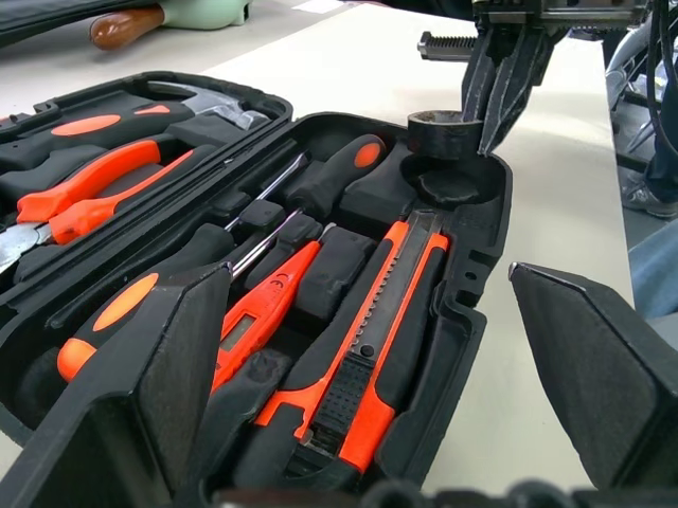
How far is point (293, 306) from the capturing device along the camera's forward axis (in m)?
0.17

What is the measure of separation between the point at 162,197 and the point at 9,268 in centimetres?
6.7

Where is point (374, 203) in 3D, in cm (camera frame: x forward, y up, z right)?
(21.9, 2.8, 1.9)

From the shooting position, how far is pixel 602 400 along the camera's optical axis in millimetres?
69

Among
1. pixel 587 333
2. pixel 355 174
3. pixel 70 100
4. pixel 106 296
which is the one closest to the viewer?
pixel 587 333

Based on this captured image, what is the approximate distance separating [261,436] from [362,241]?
0.10m

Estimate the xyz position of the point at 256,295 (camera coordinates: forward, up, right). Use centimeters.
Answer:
(16.4, -1.5, -3.2)

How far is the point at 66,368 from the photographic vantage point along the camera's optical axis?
135 millimetres

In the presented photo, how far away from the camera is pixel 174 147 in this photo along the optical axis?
0.847 ft

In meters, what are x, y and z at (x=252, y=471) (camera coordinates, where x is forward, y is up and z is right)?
(0.119, -0.062, -0.025)

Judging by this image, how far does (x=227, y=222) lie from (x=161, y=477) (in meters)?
0.15

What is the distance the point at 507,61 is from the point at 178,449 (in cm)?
22.8

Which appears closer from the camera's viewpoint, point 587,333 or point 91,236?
point 587,333

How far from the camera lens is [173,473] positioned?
0.221ft

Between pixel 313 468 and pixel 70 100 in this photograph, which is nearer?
pixel 313 468

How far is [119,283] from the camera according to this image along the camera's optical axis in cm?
16.7

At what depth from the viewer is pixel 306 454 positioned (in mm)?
122

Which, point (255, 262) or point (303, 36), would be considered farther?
point (303, 36)

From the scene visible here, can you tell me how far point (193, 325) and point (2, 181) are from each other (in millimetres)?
203

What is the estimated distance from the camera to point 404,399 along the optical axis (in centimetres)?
13.7

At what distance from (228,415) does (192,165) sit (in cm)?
14.6

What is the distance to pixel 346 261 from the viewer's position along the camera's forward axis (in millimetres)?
181

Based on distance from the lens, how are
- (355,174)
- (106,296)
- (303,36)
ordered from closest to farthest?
(106,296) < (355,174) < (303,36)
